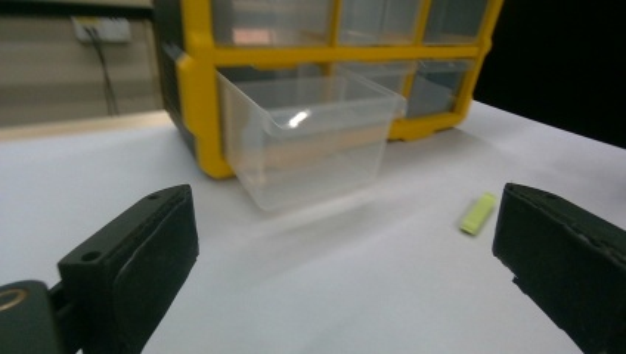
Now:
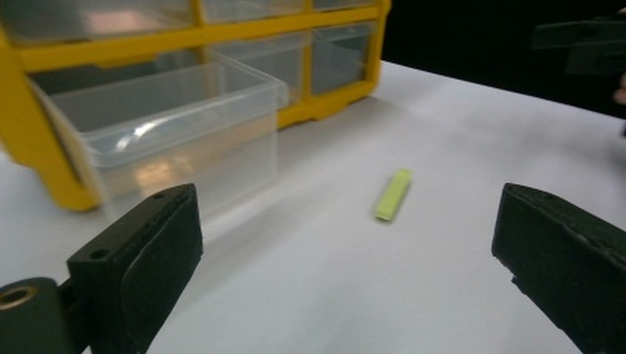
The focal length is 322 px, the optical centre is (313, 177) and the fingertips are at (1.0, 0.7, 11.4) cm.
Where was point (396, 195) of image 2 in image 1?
[481, 214]
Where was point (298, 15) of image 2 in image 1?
[409, 46]
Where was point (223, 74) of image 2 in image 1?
[345, 86]
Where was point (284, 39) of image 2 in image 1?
[393, 65]
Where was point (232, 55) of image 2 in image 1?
[356, 72]
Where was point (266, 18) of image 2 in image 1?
[383, 46]
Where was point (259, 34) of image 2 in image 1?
[374, 58]
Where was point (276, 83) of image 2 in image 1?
[396, 97]
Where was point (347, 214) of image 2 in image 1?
[434, 222]
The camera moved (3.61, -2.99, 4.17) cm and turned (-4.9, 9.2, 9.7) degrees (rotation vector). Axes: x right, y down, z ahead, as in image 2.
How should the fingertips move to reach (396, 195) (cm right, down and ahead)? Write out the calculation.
Same point in image 1: (481, 214)
Lens distortion: small
With the camera's turn undone = (481, 214) rotated by (4.9, -9.2, -9.7) degrees = (421, 162)
Parallax in y = 162 − 195 = -33 px
Pixels from centre = 162 − 177 = -15 px
Depth = (focal length × move down − pixels from centre × move ahead) / parallax = (322 × (-2.99) − (-15) × 4.17) / (-33) = (-962.78 − (-62.55)) / (-33) = -900.23 / (-33) = 27.3 cm
Right of the camera = (x − centre x) × depth / focal length = (396 − 313) × 27.3 / 322 = 7.0 cm
Down from the camera = (y − centre y) × depth / focal length = (195 − 177) × 27.3 / 322 = 1.5 cm
From the fingertips = (right, down, depth) − fingertips = (7.0, 1.5, 27.3) − (1.0, 0.7, 11.4) = (6.0, 0.8, 15.9) cm
Is that point where the fingertips would close? no
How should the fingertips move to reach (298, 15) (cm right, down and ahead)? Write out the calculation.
Same point in image 1: (409, 46)
Lens distortion: small
With the camera's turn undone = (409, 46) rotated by (4.9, -9.2, -9.7) degrees = (332, 7)
Parallax in x = 332 − 298 = 34 px
Pixels from centre = 332 − 313 = 19 px
Depth = (focal length × move right − pixels from centre × move ahead) / parallax = (322 × 3.61 − 19 × 4.17) / 34 = (1162.42 − 79.23) / 34 = 1083.19 / 34 = 31.9 cm
Right of the camera = (x − centre x) × depth / focal length = (298 − 313) × 31.9 / 322 = -1.5 cm
Down from the camera = (y − centre y) × depth / focal length = (15 − 177) × 31.9 / 322 = -16.0 cm
From the fingertips = (right, down, depth) − fingertips = (-1.5, -16.0, 31.9) − (1.0, 0.7, 11.4) = (-2.5, -16.7, 20.5) cm
Is that point where the fingertips would close? no
